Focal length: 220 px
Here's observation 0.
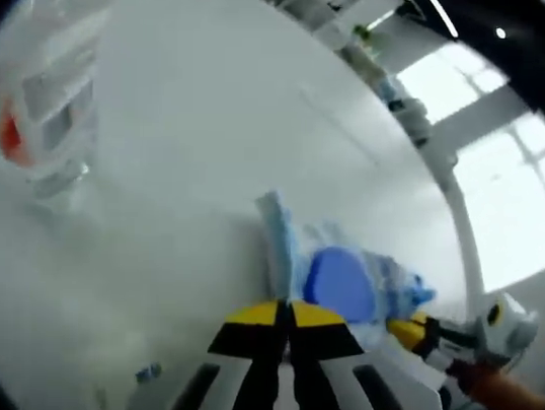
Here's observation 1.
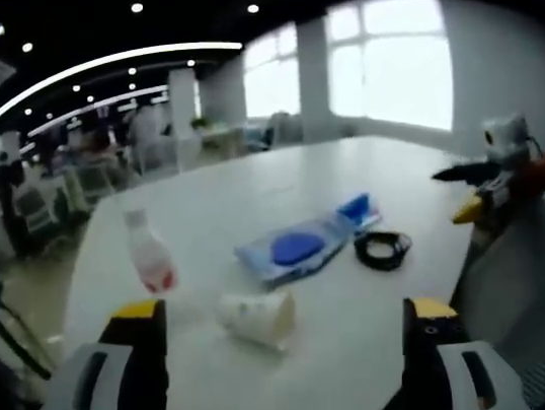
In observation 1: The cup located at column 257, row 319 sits 211 millimeters from the camera.
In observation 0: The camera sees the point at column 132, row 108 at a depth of 137 millimeters.
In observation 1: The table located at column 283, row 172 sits 927 millimeters from the camera.
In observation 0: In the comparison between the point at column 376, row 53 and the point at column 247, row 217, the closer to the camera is the point at column 247, row 217.
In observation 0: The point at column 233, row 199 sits 168 millimeters from the camera.
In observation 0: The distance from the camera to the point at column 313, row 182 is 241 millimeters.
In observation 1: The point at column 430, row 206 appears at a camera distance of 533 millimeters.
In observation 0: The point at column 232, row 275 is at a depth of 143 millimeters.
